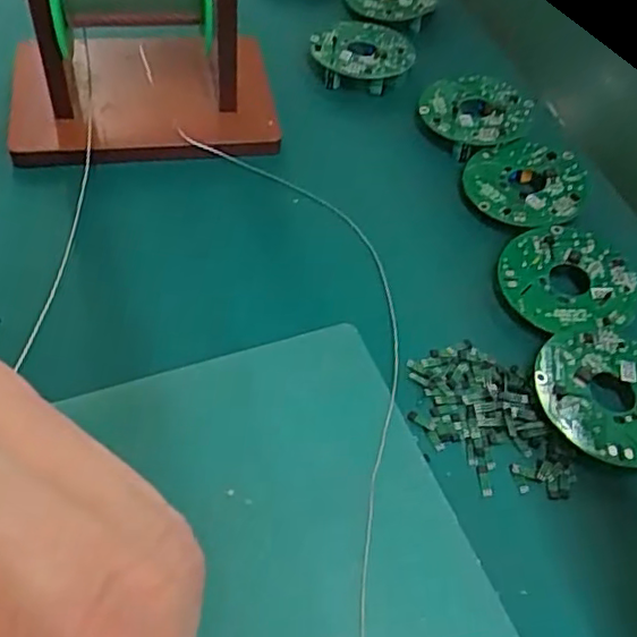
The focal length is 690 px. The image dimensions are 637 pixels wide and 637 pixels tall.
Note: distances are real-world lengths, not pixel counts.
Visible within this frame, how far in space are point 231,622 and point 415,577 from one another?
65 millimetres

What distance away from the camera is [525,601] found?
24.6 centimetres

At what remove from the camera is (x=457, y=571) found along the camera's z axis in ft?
0.804

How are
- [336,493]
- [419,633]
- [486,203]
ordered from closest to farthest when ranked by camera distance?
1. [419,633]
2. [336,493]
3. [486,203]

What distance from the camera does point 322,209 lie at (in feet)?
1.166

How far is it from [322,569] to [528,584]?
0.076 meters

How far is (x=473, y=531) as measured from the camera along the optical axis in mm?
256

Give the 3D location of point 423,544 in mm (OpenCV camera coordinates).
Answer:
(38, 81, 247)

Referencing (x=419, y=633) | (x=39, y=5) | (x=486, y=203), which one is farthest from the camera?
(x=486, y=203)

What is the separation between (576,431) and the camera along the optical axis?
27.3 centimetres

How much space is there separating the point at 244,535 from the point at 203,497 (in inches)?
0.82

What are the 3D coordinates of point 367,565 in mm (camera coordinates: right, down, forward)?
(17, 86, 241)

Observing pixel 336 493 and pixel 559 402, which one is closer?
pixel 336 493

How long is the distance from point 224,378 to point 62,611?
0.222m

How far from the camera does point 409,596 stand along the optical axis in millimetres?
237

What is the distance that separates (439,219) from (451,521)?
168 millimetres

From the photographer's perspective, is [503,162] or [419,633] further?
[503,162]

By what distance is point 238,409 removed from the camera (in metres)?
0.269

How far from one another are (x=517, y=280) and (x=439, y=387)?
2.73 inches

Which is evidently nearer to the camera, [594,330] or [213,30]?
[594,330]

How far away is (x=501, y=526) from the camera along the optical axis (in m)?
0.260

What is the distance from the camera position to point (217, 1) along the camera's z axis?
0.339m

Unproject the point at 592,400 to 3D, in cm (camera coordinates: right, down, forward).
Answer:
(11.3, 3.4, 28.3)
